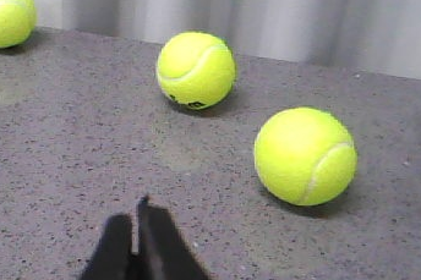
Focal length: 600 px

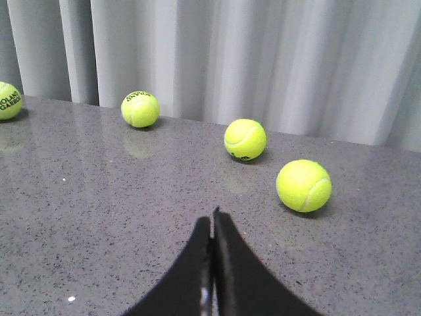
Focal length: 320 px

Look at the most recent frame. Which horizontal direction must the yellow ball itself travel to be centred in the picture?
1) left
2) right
1
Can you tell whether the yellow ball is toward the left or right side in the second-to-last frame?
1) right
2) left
1
